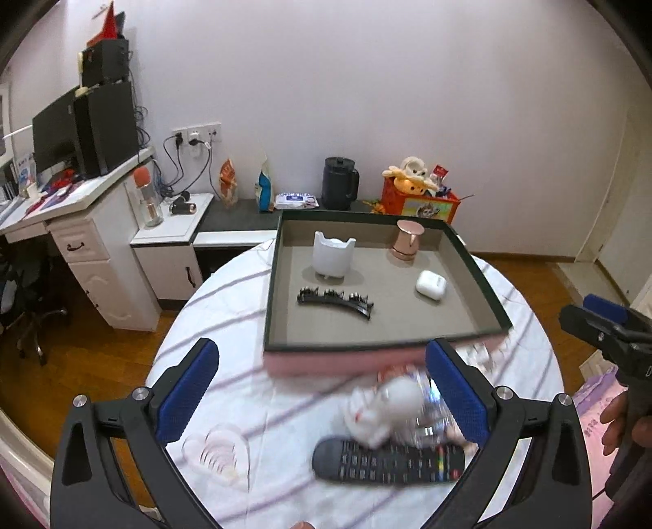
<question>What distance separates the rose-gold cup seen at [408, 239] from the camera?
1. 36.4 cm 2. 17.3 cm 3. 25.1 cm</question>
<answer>1.</answer>
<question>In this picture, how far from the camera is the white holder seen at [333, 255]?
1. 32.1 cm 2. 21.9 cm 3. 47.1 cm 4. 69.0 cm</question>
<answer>1.</answer>
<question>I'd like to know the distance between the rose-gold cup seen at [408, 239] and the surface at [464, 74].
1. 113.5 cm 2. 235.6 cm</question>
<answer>1.</answer>
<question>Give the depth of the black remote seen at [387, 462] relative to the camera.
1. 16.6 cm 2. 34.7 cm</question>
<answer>1.</answer>
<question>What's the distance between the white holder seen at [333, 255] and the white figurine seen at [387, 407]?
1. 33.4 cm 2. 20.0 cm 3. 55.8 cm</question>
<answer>2.</answer>
